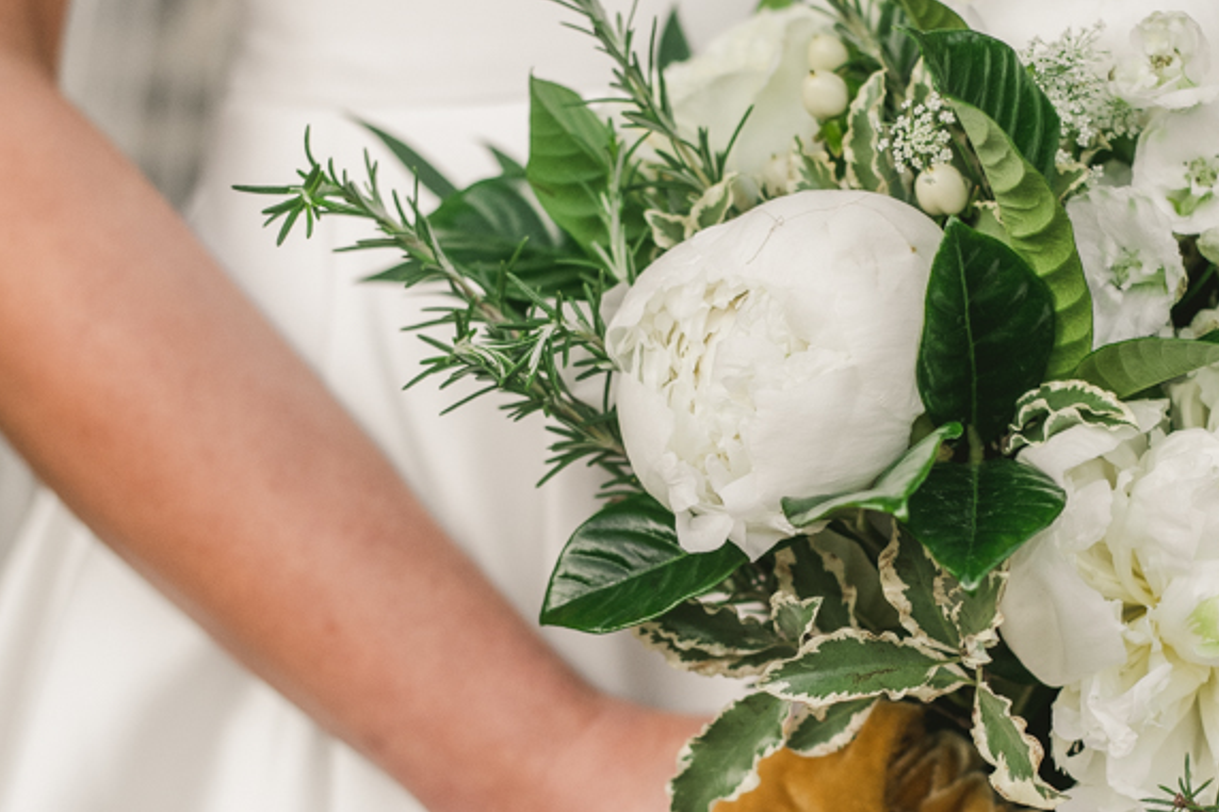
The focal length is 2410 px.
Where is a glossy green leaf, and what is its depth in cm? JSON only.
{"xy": [981, 333], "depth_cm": 62.1}
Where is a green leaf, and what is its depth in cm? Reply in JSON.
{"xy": [1036, 237], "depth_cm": 62.9}
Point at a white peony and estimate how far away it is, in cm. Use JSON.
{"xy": [1207, 614], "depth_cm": 62.0}
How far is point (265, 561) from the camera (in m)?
0.830
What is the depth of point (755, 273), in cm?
60.1
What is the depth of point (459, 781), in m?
0.838
